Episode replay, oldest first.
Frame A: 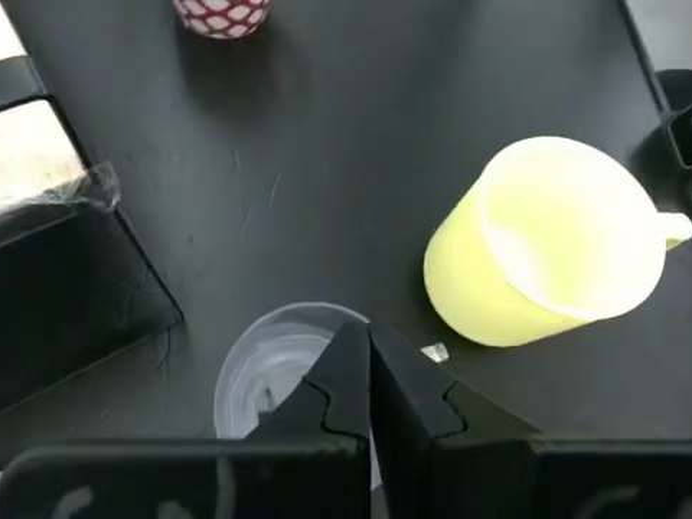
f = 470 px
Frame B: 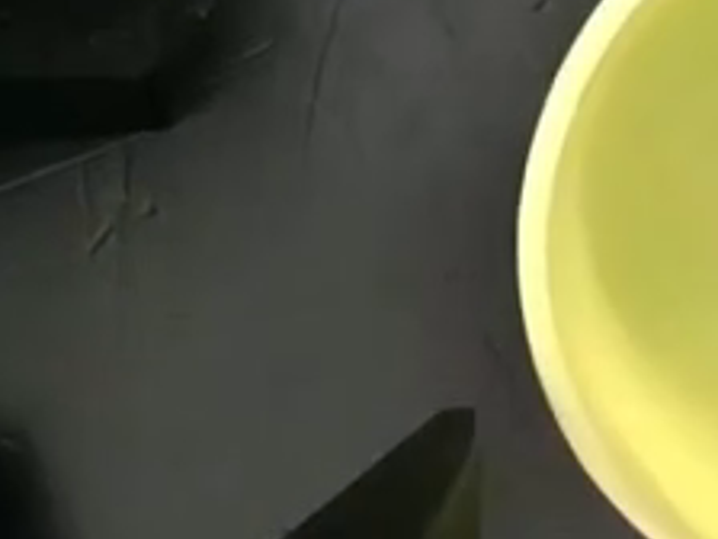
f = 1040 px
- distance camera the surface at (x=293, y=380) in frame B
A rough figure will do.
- approximately 0.21 m
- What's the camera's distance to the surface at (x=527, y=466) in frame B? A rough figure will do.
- approximately 0.20 m
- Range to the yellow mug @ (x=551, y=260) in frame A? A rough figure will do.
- approximately 0.26 m
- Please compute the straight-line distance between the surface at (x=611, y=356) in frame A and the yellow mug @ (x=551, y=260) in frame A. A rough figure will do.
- approximately 0.07 m
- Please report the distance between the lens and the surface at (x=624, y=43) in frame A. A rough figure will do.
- approximately 0.39 m
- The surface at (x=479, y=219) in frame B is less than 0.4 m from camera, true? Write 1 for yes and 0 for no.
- 1
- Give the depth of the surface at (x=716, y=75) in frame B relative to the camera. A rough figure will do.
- approximately 0.16 m
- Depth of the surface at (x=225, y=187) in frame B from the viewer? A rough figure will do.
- approximately 0.21 m
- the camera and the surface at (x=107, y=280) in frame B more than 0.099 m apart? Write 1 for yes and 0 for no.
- 1
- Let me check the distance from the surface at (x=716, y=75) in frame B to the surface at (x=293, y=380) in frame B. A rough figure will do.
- approximately 0.10 m
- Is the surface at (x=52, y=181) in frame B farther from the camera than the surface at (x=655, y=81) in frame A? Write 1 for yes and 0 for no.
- 0
